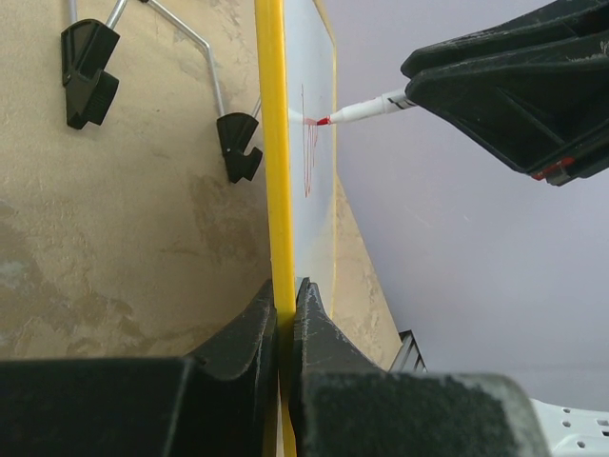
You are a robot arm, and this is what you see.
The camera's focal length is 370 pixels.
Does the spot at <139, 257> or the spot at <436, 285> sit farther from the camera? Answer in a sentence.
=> Ranking the spot at <139, 257> and the spot at <436, 285> by depth, the farther comes out as the spot at <436, 285>.
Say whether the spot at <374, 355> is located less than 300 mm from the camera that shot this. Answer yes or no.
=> no
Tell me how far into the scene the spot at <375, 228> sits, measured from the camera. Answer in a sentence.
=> The distance between the lens and the spot at <375, 228> is 685 mm.
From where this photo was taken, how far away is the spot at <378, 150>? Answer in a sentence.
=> The z-distance from the camera to the spot at <378, 150> is 671 mm.
